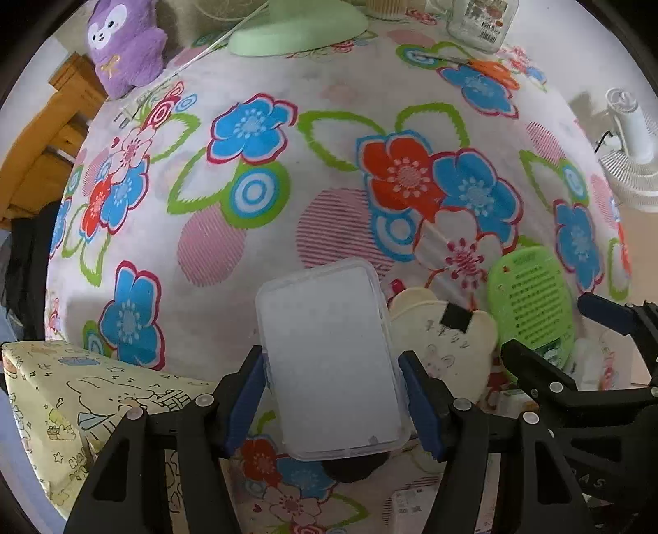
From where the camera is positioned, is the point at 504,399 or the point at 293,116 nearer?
the point at 504,399

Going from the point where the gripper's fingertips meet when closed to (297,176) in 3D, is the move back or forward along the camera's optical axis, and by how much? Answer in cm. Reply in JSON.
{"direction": "forward", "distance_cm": 2.0}

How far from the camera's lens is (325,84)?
0.162 metres

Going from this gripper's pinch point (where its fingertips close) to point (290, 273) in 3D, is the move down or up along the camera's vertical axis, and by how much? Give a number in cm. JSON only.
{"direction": "up", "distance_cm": 4.2}

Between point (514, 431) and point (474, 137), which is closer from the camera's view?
point (514, 431)

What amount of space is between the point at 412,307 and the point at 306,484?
0.422 ft

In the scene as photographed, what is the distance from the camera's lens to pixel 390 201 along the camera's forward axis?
0.144 meters

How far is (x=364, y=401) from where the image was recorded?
9.2cm

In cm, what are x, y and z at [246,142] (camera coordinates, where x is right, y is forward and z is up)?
(-6.3, 15.7, 10.7)

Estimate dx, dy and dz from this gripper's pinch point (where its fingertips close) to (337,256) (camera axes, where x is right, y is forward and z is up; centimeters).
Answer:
(0.3, 1.1, 5.2)

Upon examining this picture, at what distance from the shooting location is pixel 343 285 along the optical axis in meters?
0.104

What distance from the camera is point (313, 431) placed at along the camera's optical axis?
9.3 centimetres

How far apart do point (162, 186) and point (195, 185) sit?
0.037 metres

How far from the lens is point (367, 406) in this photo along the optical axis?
0.091m

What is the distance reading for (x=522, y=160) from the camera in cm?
14.2

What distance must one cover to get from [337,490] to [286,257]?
15.1 centimetres

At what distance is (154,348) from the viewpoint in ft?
0.466

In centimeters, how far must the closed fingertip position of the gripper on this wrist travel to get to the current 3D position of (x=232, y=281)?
7.2

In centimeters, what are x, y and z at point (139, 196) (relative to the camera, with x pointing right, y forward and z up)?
(-16.5, 16.1, 7.7)

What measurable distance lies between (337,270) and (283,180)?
81 millimetres

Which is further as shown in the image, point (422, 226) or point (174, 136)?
point (174, 136)

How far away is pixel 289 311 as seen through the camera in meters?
0.109

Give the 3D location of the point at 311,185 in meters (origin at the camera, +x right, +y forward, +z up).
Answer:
(-0.012, 0.149, 0.063)

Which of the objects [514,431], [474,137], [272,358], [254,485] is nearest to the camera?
[514,431]

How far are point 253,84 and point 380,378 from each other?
25.2 cm

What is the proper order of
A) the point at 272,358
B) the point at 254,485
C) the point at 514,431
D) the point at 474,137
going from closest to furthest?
1. the point at 514,431
2. the point at 272,358
3. the point at 254,485
4. the point at 474,137

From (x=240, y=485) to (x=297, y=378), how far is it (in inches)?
4.49
